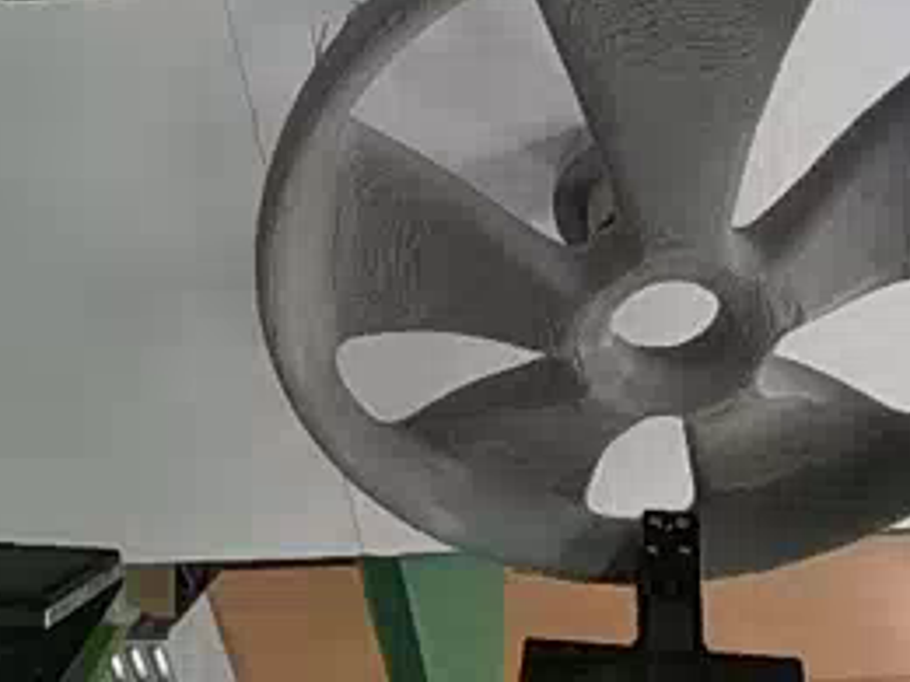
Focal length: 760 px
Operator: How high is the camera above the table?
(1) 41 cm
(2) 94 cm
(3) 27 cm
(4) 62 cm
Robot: (1) 41 cm
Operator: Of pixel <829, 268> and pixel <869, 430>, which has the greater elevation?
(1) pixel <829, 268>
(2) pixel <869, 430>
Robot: (1) pixel <829, 268>
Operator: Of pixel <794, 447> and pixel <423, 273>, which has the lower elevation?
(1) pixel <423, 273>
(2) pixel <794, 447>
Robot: (2) pixel <794, 447>
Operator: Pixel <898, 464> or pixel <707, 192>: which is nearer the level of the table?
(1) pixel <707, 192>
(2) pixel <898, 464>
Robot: (2) pixel <898, 464>
